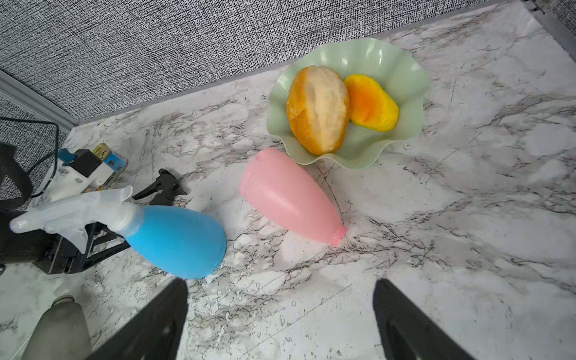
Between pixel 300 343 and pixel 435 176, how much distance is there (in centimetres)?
25.8

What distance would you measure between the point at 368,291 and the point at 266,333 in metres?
0.133

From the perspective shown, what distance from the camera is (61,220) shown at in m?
0.200

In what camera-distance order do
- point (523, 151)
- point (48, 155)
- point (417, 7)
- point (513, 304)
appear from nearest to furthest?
point (513, 304)
point (523, 151)
point (417, 7)
point (48, 155)

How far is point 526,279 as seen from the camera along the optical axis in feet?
0.761

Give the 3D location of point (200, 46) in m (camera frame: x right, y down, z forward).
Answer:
(-0.198, -0.283, 0.478)

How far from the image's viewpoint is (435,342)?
0.065m

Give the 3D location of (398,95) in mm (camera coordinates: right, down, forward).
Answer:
(161, -116, 321)

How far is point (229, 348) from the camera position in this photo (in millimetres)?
282

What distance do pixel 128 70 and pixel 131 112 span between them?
113 mm

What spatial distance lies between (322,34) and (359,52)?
14.0 centimetres

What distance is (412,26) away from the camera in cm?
42.3

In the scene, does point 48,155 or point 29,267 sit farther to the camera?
point 48,155

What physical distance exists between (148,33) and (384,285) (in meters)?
0.604

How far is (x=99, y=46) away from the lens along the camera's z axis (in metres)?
0.481

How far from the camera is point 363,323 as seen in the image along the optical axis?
254mm

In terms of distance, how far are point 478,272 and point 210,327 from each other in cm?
32.4

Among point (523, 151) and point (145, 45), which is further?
point (145, 45)

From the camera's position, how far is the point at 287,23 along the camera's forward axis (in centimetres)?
43.3

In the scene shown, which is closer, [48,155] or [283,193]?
[283,193]

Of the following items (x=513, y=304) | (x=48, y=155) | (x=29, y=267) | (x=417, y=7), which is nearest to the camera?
(x=513, y=304)

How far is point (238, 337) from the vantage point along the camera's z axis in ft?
0.932

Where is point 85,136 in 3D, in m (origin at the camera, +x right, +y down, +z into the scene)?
(-0.583, -0.118, 0.609)
